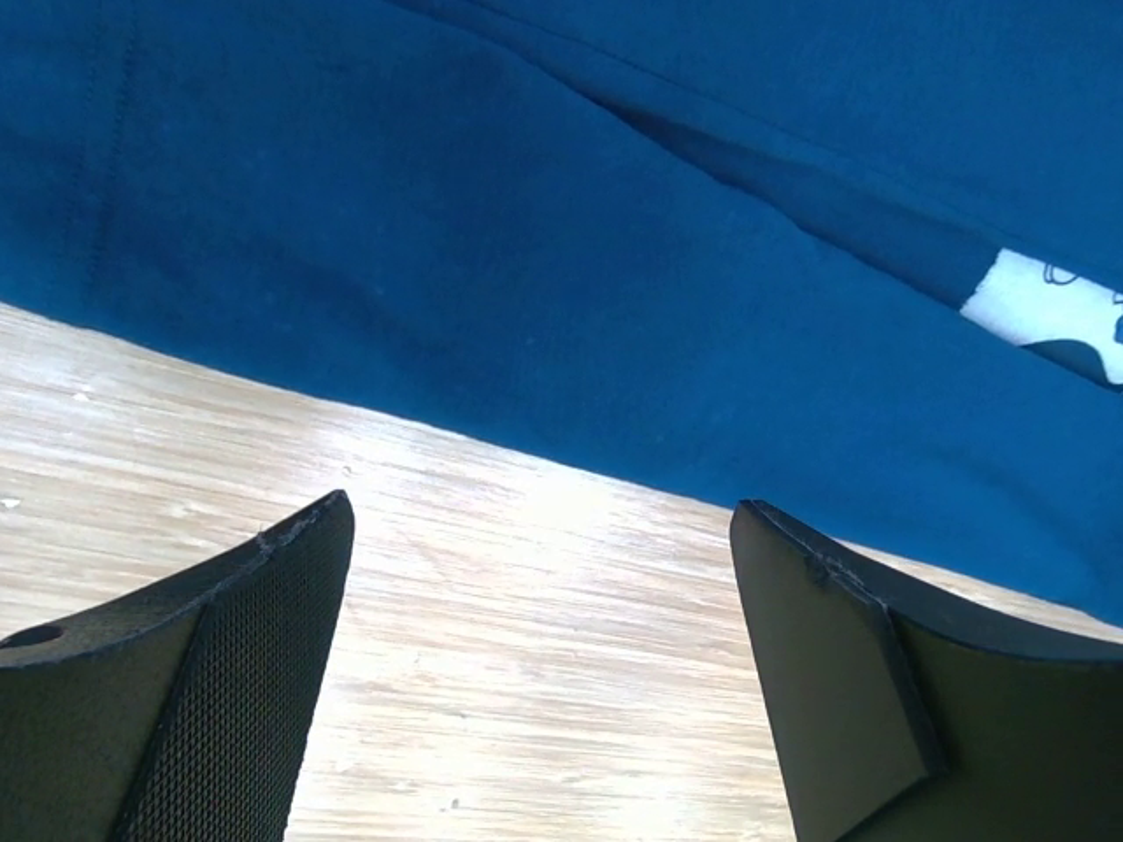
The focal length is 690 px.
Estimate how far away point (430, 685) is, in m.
0.242
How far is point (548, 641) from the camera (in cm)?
24.6
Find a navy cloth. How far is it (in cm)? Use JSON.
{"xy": [664, 244], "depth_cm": 19.6}
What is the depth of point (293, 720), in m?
0.113
